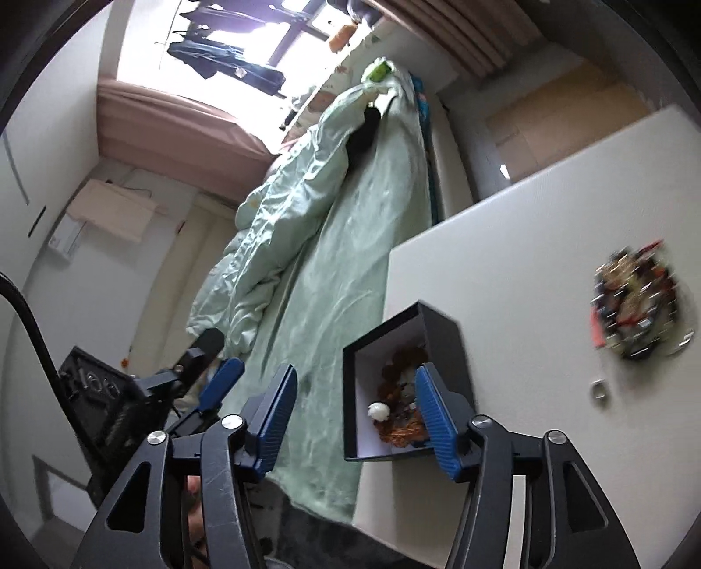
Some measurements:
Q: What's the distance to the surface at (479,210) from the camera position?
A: 25.1 cm or so.
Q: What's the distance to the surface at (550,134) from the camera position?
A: 59.6 cm or so.
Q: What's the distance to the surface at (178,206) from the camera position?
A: 200.0 cm or so.
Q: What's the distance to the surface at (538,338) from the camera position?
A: 16.1 cm or so.
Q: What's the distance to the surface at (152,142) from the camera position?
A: 140.0 cm or so.
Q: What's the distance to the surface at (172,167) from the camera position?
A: 169.6 cm or so.
